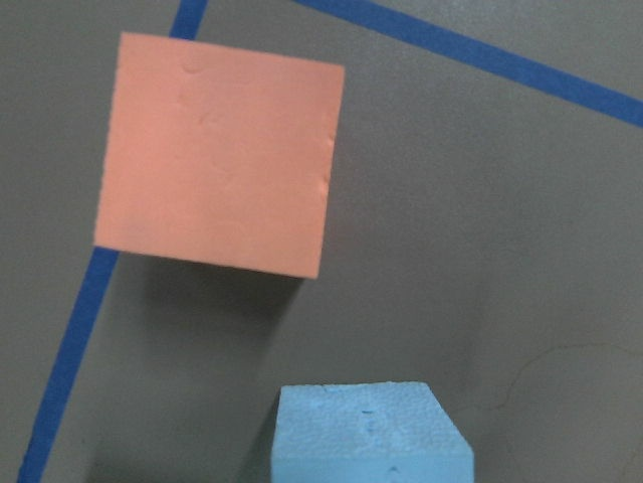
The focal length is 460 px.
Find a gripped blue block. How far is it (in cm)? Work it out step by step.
Pixel: (383, 432)
Endpoints: (275, 432), (459, 432)
Apparent size = 459 − 275 = 184 px
Actual size ≈ 5.7 cm
Depth = focal length × actual size ÷ apparent size = 460 × 5.7 ÷ 184 = 14.2 cm
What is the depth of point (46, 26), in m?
0.180
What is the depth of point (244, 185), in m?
0.129
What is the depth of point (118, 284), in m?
0.185
